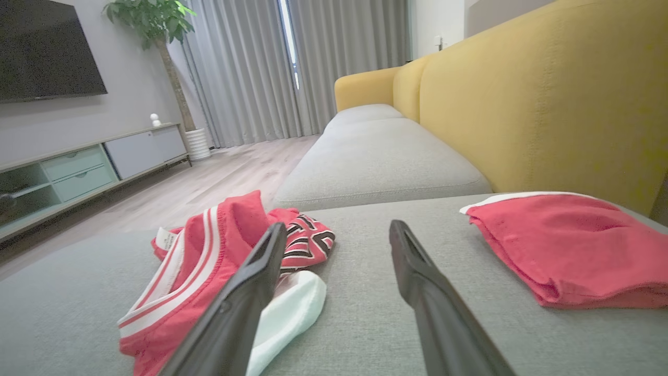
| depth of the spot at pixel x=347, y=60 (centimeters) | 331 |
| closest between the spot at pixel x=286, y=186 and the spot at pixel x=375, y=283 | spot at pixel x=375, y=283 |
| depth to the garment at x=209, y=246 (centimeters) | 25 |
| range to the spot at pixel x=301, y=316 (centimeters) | 22 |
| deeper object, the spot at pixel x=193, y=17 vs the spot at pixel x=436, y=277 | spot at pixel x=193, y=17 |
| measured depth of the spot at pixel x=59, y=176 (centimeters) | 164 |
